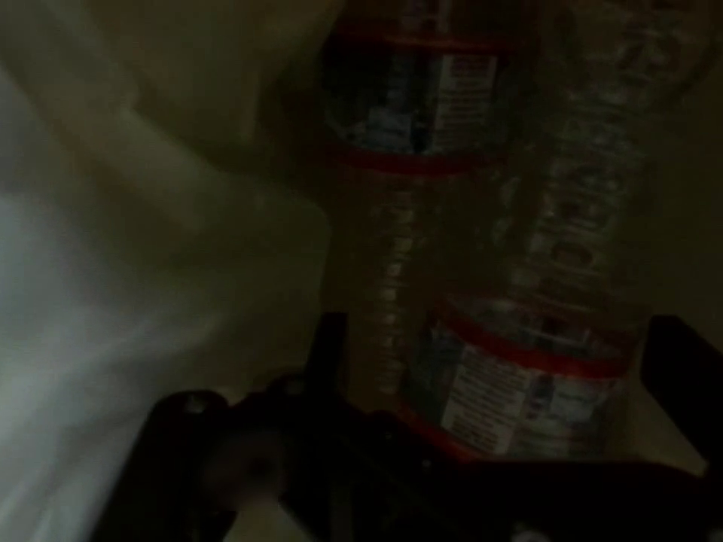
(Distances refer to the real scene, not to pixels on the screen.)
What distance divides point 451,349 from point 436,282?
0.065 ft

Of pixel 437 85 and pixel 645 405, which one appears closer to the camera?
pixel 437 85

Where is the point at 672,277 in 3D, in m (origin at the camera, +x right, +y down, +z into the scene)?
(0.095, 0.002, 0.164)

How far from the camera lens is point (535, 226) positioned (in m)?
0.153

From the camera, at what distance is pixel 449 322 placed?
0.153m

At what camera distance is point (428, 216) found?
15.6 centimetres

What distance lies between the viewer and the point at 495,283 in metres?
0.153

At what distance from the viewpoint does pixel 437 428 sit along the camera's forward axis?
6.20 inches

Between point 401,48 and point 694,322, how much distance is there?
11.9cm

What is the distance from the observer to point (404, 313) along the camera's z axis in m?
0.161

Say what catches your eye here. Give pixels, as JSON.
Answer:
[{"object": "clear plastic bottle", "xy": [506, 392]}]

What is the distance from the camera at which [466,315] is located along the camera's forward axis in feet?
0.496

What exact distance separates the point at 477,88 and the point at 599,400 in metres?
0.090

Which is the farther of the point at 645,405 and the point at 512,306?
the point at 645,405

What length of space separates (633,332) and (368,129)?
91 mm

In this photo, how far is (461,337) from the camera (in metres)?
0.151

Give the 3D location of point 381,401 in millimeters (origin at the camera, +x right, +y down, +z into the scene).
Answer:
(6, 40, 168)
